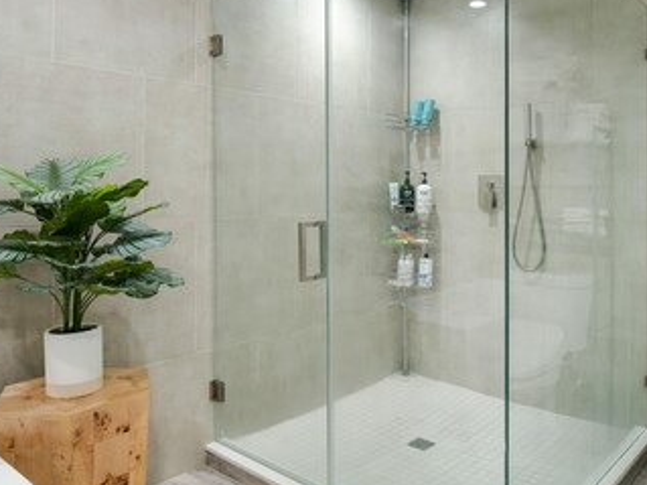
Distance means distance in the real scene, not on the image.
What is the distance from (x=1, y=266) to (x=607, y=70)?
7.67 ft

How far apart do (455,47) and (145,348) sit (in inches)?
68.0

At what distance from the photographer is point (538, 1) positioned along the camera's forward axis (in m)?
1.87

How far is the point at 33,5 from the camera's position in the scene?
2.07 metres

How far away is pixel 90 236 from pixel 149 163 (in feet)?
1.73

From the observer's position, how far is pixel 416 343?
2.49 m

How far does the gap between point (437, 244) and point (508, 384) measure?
0.65 m

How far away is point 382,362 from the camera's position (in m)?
2.54

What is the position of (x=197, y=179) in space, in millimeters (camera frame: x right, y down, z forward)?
(-549, -289, 2595)

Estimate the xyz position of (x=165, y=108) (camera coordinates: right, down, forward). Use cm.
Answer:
(-66, -58, 246)

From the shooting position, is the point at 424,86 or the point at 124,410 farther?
the point at 424,86

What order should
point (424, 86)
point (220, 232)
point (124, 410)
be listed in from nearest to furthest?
point (124, 410), point (424, 86), point (220, 232)

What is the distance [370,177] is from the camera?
2394 mm

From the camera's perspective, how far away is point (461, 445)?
2214 mm

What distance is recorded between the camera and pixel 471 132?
2084 millimetres

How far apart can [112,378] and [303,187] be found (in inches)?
39.7

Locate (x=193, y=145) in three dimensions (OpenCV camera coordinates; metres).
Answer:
(-0.56, -0.44, 2.57)

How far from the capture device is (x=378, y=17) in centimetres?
226

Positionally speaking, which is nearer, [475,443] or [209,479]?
[475,443]

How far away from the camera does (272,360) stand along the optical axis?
8.69 feet

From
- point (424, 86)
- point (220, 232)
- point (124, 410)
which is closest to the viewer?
point (124, 410)

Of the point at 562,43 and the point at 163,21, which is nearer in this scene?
the point at 562,43

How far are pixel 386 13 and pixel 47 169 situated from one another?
4.48ft
